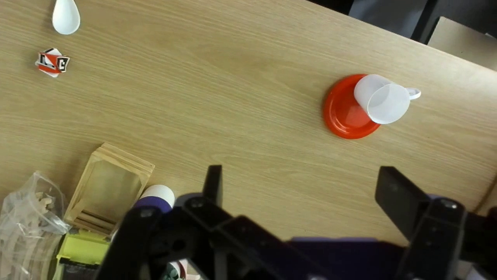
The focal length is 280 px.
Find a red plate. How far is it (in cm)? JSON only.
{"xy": [345, 117], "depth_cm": 59.6}
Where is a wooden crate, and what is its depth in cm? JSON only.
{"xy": [123, 156], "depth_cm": 57.1}
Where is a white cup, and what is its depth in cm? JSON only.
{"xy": [382, 98], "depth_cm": 51.2}
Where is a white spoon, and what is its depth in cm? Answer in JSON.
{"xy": [65, 18], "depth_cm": 49.7}
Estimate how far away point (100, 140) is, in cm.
57.8
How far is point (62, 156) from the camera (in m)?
0.582
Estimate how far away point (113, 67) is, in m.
0.535
